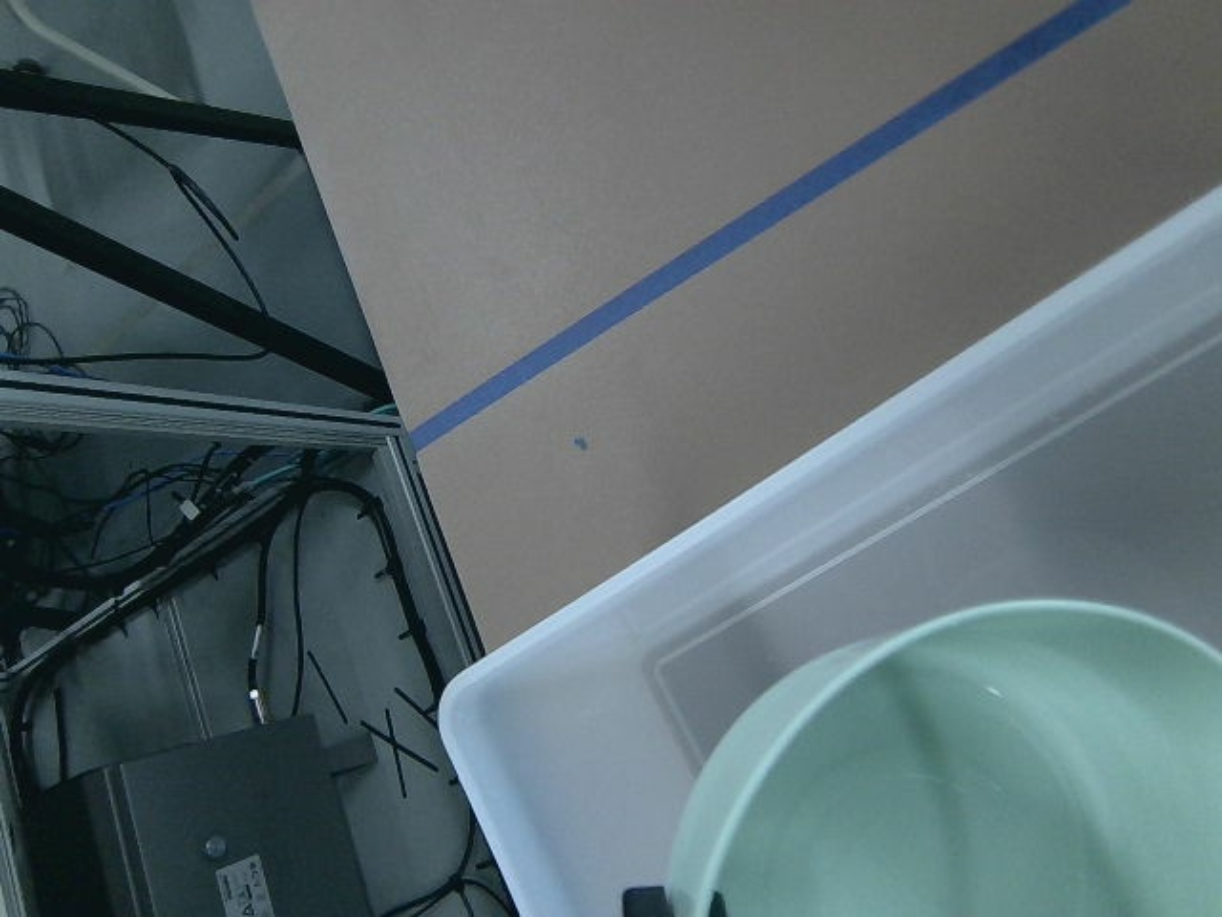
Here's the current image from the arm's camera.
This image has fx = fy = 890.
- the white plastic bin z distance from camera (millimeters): 264
